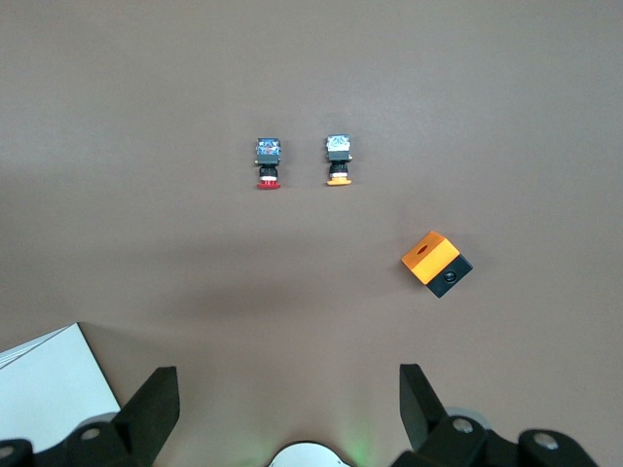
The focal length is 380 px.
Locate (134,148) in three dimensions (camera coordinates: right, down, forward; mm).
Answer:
(-296, -143, 619)

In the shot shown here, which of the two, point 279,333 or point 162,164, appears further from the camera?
point 279,333

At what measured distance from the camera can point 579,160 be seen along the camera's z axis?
0.609 meters

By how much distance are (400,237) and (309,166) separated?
0.638 ft

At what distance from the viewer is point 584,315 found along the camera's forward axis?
2.148 ft

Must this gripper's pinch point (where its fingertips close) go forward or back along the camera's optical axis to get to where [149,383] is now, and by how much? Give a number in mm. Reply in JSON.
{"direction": "back", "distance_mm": 32}

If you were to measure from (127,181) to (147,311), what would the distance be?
0.231 m

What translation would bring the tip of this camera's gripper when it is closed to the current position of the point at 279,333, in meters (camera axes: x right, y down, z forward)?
(-0.050, 0.115, 0.508)

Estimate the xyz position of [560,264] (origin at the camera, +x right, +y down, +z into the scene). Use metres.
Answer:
(0.422, 0.050, 0.640)

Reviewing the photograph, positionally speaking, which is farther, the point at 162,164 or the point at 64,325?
the point at 64,325

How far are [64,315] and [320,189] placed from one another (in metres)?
0.512

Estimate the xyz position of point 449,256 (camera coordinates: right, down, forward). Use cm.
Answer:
(20.3, 3.2, 56.4)

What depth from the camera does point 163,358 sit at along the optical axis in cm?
68.3

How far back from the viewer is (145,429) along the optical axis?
120 mm

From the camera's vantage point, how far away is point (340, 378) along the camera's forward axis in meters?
0.685

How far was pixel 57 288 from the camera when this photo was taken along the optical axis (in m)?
0.663

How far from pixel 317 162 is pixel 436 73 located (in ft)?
0.767

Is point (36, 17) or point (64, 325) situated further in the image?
point (64, 325)

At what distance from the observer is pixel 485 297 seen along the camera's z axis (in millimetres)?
653

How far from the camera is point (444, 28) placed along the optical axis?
579mm

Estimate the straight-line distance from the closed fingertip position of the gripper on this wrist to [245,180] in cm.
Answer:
49.6

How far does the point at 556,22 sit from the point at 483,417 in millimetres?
679

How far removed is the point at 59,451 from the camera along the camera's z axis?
0.102 metres

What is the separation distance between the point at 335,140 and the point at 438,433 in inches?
20.83

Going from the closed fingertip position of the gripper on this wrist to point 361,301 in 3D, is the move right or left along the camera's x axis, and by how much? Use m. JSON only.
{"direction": "right", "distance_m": 0.094}
